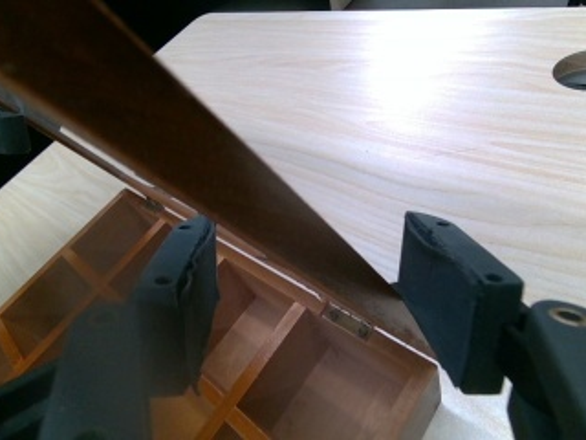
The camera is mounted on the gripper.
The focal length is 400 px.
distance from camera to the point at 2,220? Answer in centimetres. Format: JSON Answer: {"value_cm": 44.8}
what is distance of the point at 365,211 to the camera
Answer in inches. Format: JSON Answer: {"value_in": 11.4}
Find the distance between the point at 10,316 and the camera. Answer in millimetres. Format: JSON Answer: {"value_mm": 266}
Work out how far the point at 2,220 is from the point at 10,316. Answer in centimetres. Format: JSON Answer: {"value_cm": 24.0}
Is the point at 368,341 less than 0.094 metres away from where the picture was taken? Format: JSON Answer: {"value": false}
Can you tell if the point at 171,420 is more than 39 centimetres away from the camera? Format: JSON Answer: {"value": false}
